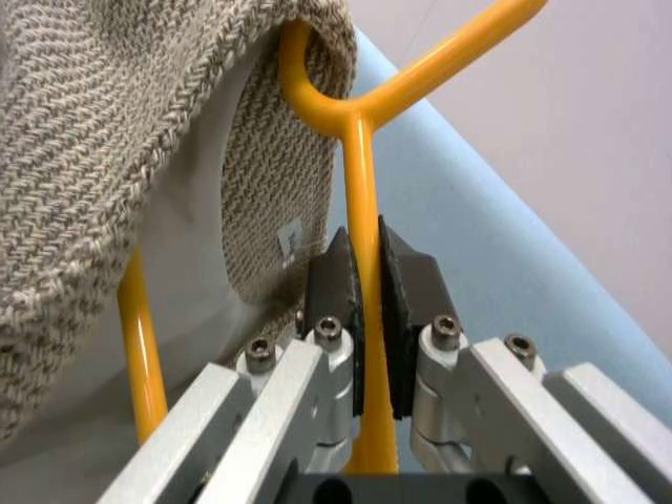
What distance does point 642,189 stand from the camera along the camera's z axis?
1.682 ft

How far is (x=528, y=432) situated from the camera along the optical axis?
59mm

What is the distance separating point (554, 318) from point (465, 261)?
12.5cm

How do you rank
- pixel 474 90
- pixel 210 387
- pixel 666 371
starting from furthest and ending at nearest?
1. pixel 474 90
2. pixel 666 371
3. pixel 210 387

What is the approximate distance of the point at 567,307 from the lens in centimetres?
44.8

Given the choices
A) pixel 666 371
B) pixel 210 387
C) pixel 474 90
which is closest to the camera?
pixel 210 387

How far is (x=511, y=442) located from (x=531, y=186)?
606mm

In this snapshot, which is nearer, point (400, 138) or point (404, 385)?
point (404, 385)

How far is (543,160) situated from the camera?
566 millimetres

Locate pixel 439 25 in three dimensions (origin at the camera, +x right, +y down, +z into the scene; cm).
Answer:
(19.6, -31.1, 62.4)

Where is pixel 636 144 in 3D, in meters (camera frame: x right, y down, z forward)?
(0.461, -0.122, 0.512)

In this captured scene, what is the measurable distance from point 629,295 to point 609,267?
0.042 meters

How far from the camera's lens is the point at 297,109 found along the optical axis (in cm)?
14.0

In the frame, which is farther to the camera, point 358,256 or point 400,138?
point 400,138

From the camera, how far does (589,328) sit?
17.33 inches

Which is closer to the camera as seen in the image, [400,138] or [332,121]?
[332,121]

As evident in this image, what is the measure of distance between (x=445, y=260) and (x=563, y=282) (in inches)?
6.07

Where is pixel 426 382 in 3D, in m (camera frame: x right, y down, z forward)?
(0.024, 0.025, 0.088)

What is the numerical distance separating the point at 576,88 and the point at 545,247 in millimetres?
221

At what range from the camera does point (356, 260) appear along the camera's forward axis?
0.399ft

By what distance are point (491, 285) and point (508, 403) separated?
45.7 cm

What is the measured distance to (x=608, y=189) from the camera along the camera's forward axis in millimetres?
530

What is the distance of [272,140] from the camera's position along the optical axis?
0.510 feet
